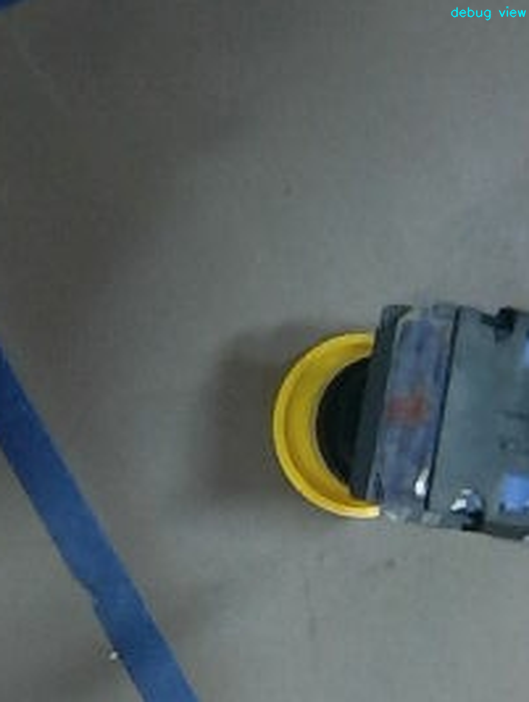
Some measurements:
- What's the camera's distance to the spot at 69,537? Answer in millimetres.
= 247
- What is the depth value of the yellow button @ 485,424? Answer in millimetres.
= 201
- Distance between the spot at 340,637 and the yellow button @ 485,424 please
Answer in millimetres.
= 80
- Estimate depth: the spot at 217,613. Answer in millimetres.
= 255
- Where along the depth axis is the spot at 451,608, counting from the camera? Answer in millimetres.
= 269
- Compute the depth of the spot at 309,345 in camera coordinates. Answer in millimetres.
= 264
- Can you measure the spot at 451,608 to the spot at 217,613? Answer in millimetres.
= 52
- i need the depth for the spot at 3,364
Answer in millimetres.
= 246
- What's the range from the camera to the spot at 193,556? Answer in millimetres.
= 254
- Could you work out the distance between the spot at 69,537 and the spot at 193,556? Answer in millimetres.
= 26
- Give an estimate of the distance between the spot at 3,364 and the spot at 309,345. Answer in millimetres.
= 65
